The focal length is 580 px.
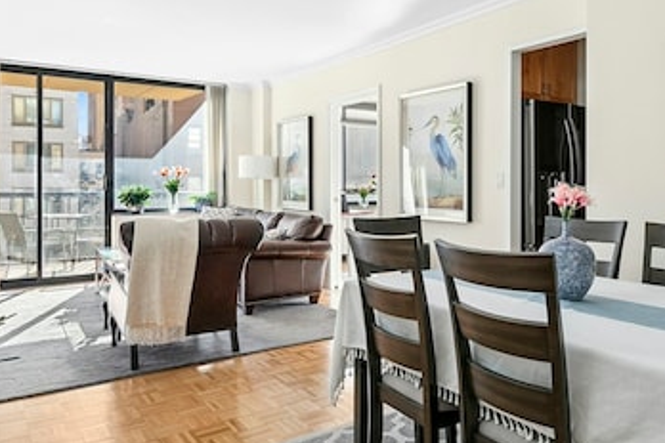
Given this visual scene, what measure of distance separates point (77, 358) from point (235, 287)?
109 centimetres

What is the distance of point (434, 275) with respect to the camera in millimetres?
2296

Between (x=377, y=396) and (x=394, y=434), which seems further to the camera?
(x=394, y=434)

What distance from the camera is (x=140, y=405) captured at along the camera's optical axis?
10.3 feet

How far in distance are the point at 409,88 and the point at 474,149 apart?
3.28ft

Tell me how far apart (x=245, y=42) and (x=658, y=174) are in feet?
12.9

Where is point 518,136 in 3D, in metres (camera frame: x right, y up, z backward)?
(1.34, 0.61, -4.01)

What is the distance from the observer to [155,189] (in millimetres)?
7354

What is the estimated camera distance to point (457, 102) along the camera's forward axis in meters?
4.41

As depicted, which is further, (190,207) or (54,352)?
(190,207)

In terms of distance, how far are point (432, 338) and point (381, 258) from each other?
29 centimetres

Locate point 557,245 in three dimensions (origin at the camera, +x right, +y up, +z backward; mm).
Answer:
(755, -79, -1881)

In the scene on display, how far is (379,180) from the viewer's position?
5.36 m

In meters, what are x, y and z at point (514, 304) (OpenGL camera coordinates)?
(0.59, -0.27, -1.83)

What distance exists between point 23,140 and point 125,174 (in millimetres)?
1084

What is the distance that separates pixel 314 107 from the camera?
21.3 feet

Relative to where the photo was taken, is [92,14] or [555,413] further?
[92,14]

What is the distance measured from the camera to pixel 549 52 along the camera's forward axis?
185 inches

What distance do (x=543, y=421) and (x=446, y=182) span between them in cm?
328

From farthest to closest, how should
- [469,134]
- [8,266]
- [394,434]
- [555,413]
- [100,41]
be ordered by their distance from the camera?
[8,266], [100,41], [469,134], [394,434], [555,413]

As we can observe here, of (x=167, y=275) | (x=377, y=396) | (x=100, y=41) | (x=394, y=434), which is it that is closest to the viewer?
(x=377, y=396)

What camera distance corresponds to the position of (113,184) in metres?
7.09

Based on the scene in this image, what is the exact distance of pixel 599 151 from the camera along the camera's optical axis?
301 cm
